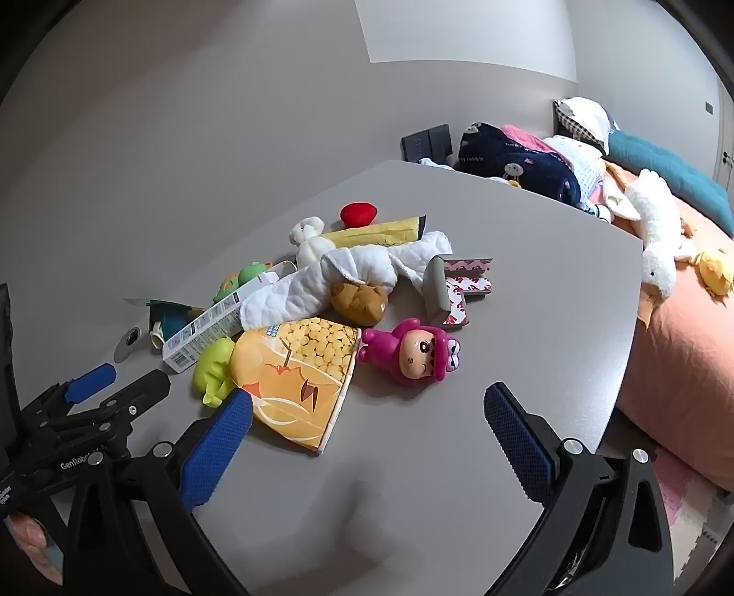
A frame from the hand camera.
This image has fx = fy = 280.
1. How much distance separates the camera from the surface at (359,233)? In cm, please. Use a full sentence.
The distance from the camera to the surface at (359,233) is 29.3 centimeters.
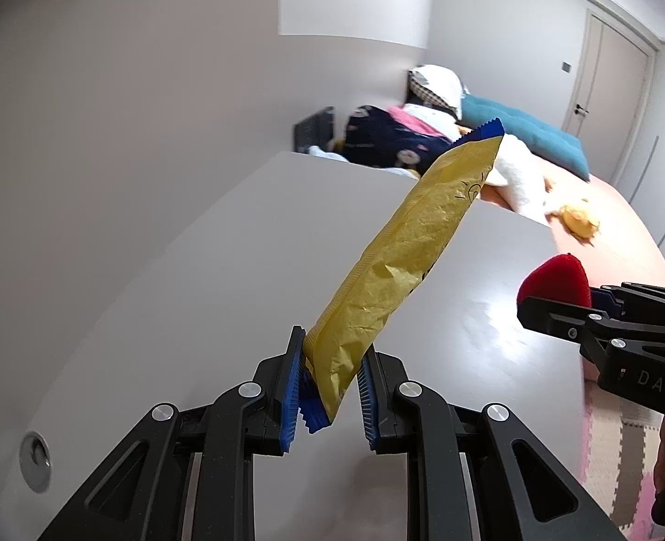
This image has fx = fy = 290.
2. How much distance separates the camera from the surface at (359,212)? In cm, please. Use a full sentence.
The distance from the camera to the surface at (359,212) is 35.7 centimeters.
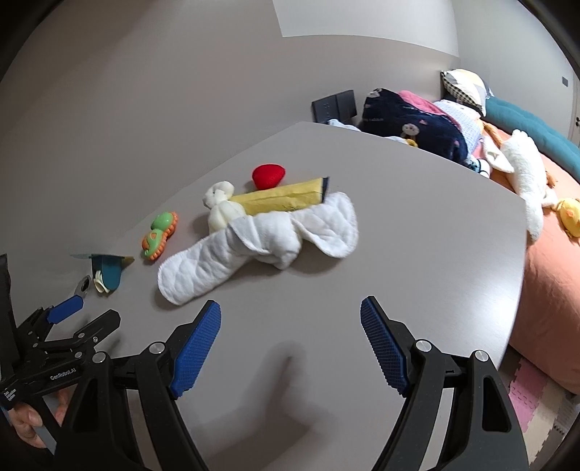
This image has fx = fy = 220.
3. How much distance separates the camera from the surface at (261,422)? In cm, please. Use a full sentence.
The distance from the camera to the surface at (261,422) is 12.3 centimeters.
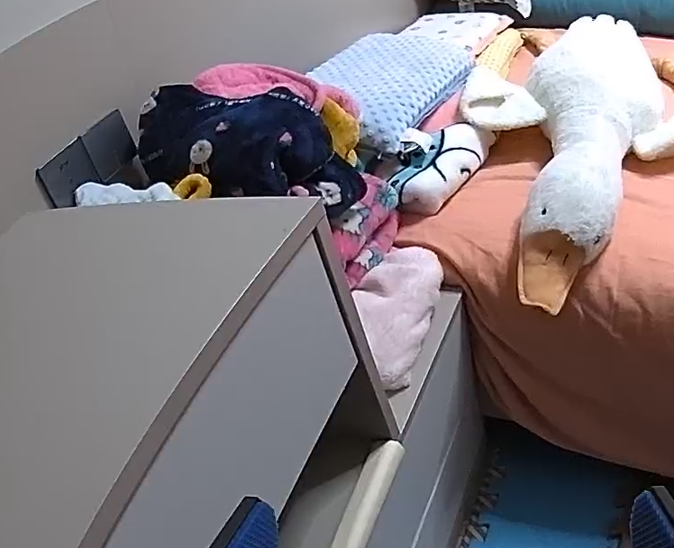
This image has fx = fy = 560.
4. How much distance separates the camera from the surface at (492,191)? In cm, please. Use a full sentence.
The distance from the camera to the surface at (492,191) is 88.3 centimeters.
